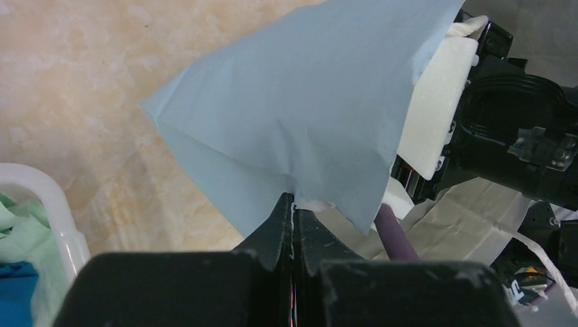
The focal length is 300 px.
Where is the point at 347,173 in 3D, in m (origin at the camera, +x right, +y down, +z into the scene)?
(0.021, 0.004, 0.112)

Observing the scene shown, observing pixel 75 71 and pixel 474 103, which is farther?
pixel 75 71

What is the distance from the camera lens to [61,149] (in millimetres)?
300

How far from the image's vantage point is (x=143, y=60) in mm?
333

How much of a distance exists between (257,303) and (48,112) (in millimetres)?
368

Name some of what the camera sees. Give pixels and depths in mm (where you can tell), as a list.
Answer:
- bag (299, 101)
- table (88, 88): 313 mm

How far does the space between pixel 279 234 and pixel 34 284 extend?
0.29 m

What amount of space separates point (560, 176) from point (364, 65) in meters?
0.10

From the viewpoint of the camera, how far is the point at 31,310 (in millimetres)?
253

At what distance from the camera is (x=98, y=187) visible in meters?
0.31

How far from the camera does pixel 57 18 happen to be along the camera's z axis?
1.015 feet

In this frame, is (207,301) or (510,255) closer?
(207,301)

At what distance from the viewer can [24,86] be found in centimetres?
29.5

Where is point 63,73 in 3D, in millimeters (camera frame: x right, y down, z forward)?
(-243, -95, 307)

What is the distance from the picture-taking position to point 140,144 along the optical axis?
324 millimetres

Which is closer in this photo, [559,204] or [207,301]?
[207,301]

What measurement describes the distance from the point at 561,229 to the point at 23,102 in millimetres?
662

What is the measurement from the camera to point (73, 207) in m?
0.30
